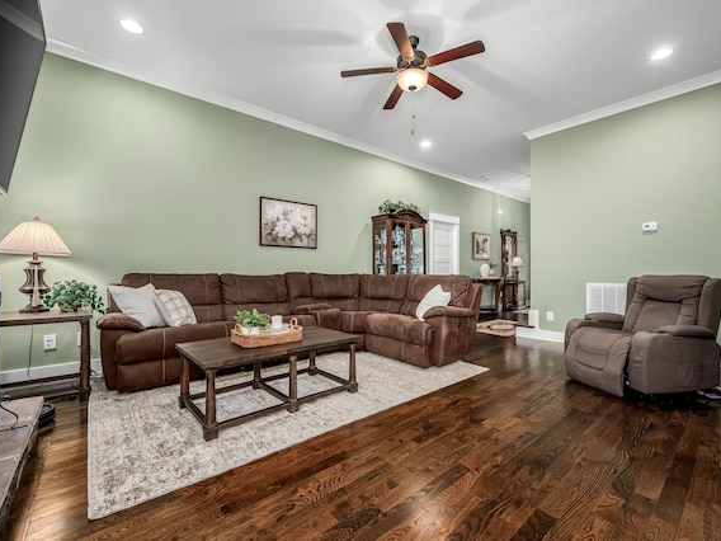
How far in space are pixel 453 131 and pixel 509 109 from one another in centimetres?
85

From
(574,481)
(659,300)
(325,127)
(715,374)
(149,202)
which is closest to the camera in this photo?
(574,481)

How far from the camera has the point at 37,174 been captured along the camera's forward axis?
3.10 meters

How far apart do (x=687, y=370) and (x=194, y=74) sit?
5063 millimetres

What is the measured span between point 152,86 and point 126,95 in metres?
0.29

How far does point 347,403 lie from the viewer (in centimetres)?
253

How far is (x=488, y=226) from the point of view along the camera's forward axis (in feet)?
25.6

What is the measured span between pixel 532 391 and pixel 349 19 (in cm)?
333

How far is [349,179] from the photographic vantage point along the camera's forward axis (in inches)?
208

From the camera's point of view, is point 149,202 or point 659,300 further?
point 149,202

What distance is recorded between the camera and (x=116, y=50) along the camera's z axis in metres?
3.23

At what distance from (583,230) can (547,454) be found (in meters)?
3.51

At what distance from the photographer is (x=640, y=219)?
3.82 metres

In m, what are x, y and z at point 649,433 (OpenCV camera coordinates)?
(1.78, 1.00, 2.00)

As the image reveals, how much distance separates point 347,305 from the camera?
4625mm

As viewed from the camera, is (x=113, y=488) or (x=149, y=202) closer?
(x=113, y=488)

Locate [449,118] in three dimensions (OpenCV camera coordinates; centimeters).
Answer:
(119, -199, 441)

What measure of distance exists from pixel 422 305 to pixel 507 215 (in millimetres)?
5687

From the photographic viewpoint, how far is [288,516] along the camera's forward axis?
1401mm

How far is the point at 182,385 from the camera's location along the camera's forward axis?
2.46 metres

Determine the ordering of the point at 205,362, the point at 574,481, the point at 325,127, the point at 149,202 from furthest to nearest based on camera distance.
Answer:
the point at 325,127 → the point at 149,202 → the point at 205,362 → the point at 574,481

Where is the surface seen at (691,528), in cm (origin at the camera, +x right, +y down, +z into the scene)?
(128, 100, 125)

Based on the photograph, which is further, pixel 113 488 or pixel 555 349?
pixel 555 349
